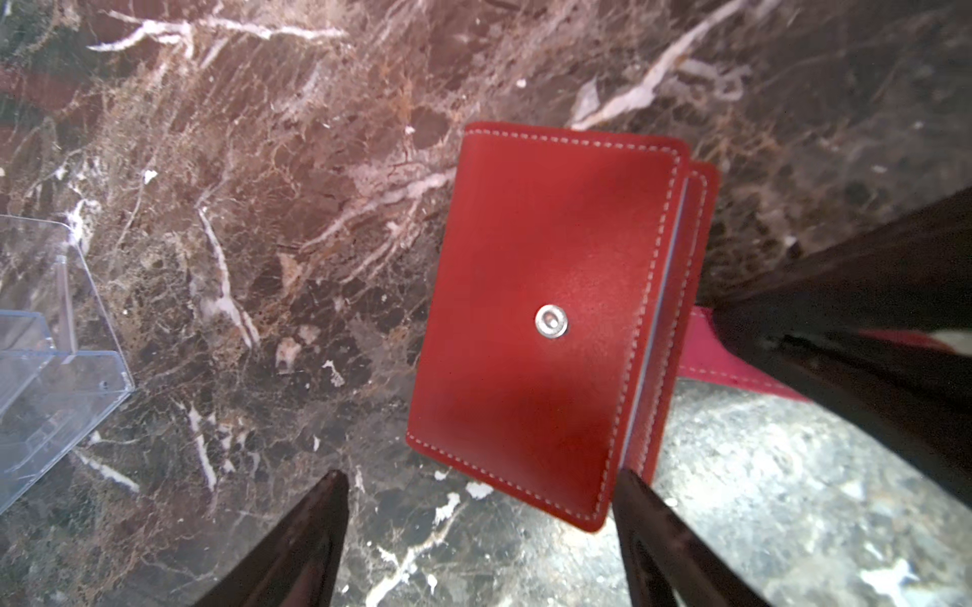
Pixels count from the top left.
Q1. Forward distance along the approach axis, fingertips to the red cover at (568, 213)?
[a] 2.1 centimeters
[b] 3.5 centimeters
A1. [b]

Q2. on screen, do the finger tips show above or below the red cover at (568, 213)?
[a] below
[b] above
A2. [a]

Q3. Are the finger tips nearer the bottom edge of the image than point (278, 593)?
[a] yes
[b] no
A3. [b]

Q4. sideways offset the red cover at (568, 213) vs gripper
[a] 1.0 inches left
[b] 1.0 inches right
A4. [b]

